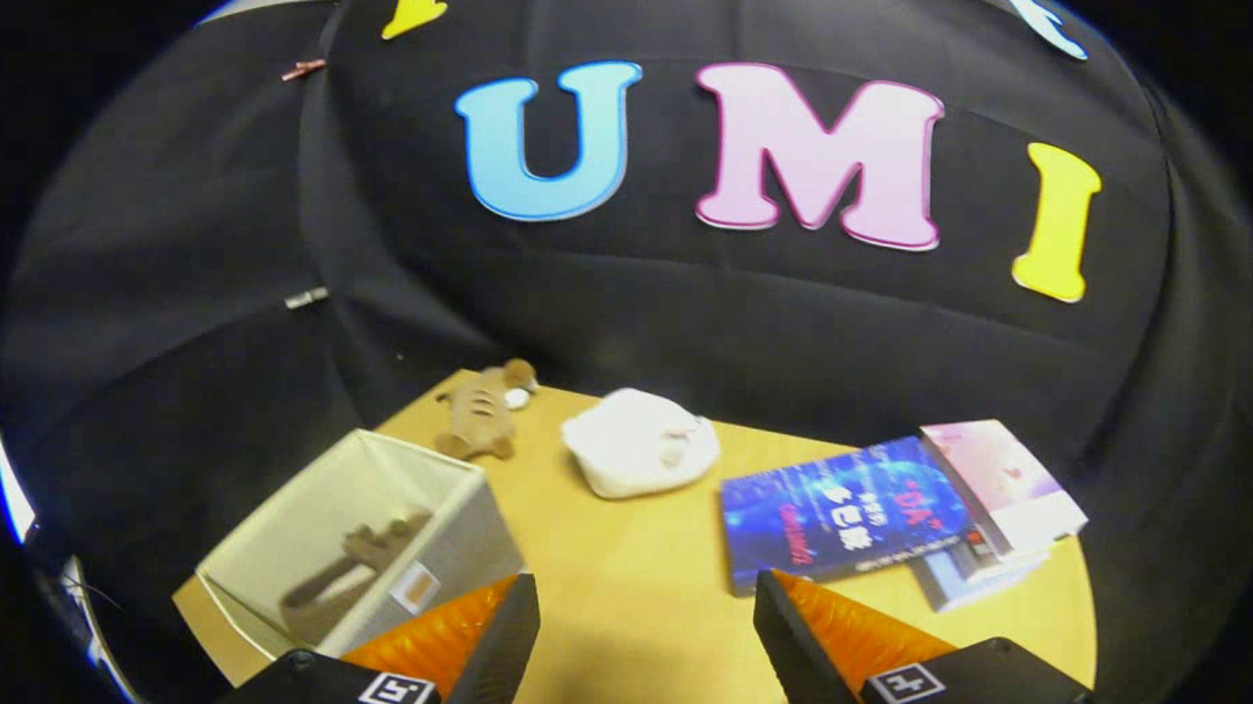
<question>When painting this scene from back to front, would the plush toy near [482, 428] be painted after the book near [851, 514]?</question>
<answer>no</answer>
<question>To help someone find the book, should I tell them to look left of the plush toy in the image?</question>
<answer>no</answer>
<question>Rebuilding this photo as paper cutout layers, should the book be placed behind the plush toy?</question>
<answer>no</answer>
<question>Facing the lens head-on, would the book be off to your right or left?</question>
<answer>left</answer>
